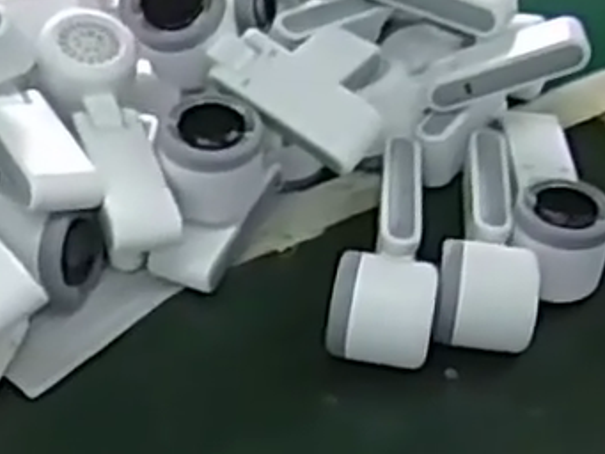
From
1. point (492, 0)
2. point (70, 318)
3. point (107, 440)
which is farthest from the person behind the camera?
point (492, 0)

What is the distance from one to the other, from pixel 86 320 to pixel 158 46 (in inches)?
6.43

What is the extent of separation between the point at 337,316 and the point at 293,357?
0.05m

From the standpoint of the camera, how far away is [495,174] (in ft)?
2.29

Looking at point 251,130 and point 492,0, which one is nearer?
point 251,130

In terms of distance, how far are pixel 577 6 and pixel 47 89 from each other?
2.291 ft

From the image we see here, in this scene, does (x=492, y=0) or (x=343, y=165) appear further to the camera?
(x=492, y=0)

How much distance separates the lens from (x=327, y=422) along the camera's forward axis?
0.60m

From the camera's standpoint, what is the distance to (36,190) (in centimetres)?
61.2

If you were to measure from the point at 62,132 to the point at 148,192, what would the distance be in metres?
0.06

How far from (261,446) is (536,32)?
0.32 m

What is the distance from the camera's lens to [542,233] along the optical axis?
2.131 ft

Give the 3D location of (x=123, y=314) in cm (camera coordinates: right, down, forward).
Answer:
(-10.0, 5.0, 65.0)

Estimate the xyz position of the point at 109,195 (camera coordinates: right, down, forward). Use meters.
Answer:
(-0.104, -0.016, 0.632)

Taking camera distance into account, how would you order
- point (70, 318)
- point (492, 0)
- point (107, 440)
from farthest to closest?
1. point (492, 0)
2. point (70, 318)
3. point (107, 440)

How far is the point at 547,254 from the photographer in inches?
25.64

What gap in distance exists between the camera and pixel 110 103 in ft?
2.26

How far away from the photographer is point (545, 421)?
58.2 cm

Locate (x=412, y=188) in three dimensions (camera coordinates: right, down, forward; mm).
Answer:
(65, -22, 677)

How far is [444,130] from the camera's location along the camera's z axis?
2.400ft

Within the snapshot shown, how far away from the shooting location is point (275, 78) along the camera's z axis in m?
0.67

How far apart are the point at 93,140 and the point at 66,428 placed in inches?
6.49
